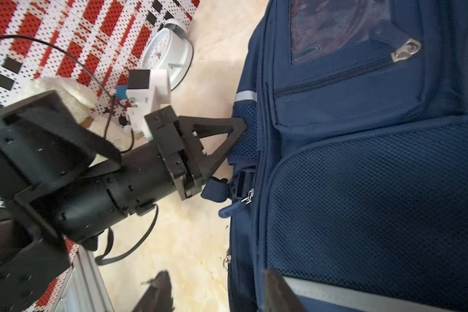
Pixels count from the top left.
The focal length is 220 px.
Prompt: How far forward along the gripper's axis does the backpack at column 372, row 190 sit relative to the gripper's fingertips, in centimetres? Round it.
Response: 6

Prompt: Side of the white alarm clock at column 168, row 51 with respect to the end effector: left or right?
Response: left

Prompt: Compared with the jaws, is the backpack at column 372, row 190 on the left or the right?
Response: right

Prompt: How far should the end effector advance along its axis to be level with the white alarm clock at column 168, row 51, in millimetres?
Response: 411

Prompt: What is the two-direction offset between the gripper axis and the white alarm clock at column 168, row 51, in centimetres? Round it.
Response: left 9; up 9

